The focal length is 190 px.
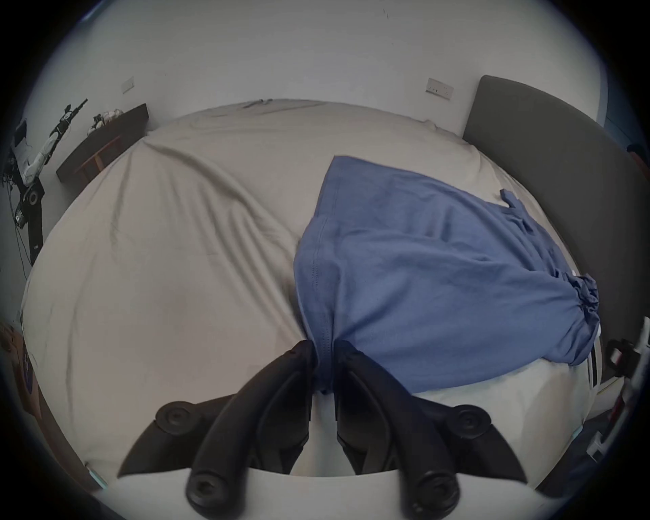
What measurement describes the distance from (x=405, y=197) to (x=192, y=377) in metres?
0.337

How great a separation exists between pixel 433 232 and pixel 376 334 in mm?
157

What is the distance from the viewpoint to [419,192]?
28.2 centimetres

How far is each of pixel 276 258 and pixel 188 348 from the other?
0.386ft

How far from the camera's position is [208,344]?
5.09 inches

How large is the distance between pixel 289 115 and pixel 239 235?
2.141 feet

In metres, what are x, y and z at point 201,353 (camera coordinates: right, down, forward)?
(-0.100, 0.076, 0.124)

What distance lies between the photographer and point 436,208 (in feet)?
0.843

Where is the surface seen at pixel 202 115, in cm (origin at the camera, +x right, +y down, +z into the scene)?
(-67.9, -80.8, 71.8)

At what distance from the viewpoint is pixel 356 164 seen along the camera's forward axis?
324 mm

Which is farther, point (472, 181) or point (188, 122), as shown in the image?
point (188, 122)

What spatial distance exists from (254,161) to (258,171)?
1.85 inches

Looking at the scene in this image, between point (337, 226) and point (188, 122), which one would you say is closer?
point (337, 226)

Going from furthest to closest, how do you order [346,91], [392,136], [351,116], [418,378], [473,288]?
[346,91]
[351,116]
[392,136]
[473,288]
[418,378]

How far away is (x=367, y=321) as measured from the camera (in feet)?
0.505

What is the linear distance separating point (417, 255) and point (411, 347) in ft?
0.321

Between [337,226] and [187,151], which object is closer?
[337,226]

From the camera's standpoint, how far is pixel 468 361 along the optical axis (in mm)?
139

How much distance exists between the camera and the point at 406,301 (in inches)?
6.64

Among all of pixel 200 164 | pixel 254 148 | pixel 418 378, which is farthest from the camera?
pixel 254 148

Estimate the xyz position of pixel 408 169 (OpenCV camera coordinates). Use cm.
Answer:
(17.0, -18.7, 34.4)

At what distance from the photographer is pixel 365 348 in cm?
14.2

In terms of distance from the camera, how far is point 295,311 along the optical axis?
154 millimetres
